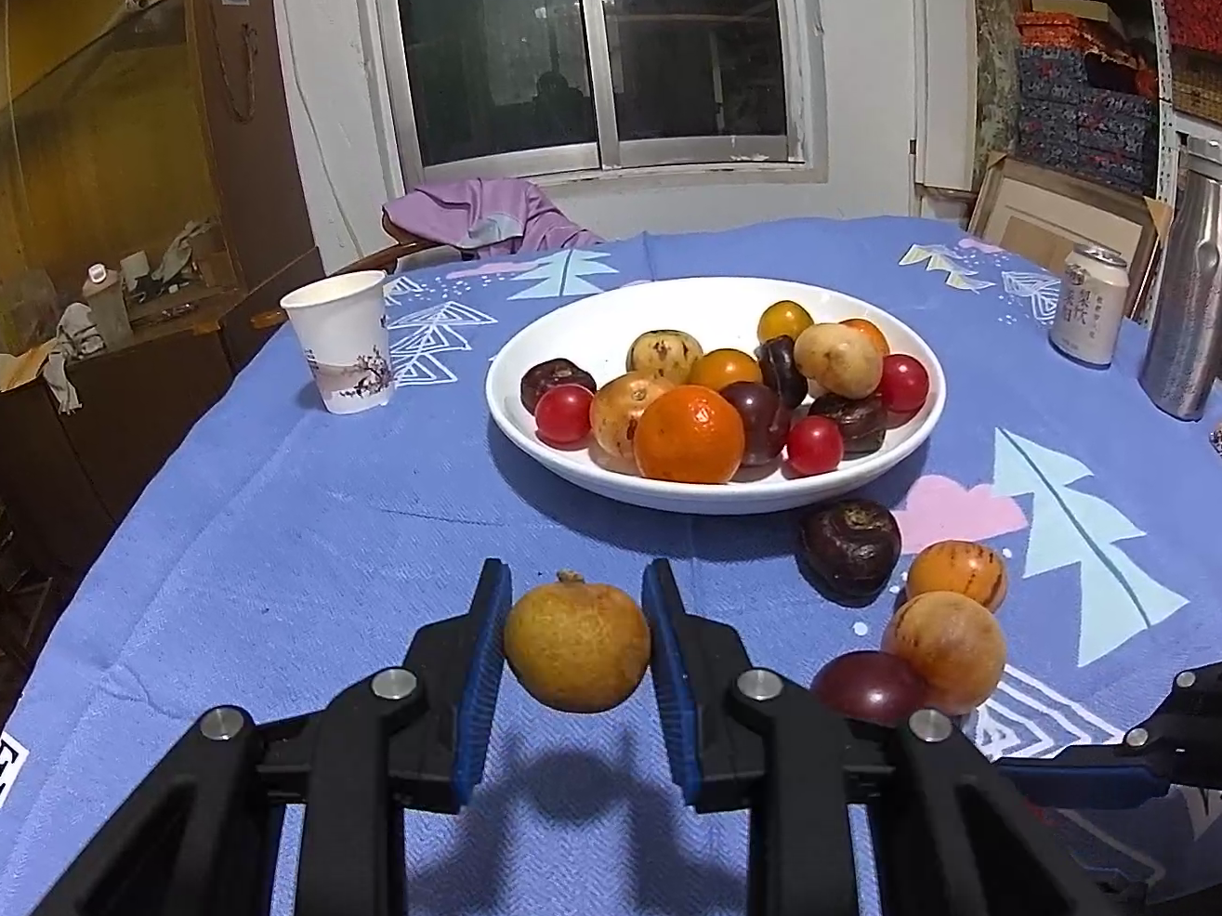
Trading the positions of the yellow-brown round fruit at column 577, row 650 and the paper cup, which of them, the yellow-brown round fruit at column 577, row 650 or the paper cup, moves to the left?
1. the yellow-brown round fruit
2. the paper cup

1.

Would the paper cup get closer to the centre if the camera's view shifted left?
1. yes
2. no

1.

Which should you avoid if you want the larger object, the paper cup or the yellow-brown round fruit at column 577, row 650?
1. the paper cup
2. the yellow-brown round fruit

2.

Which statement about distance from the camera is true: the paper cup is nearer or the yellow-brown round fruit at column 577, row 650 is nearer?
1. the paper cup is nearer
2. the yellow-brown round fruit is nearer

2.

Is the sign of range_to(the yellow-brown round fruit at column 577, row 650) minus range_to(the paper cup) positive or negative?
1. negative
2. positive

1.

